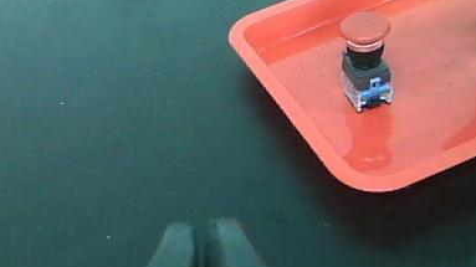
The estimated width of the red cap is 3.5 centimeters.
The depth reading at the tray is 50.4 centimeters.
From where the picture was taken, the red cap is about 47.1 centimeters away.
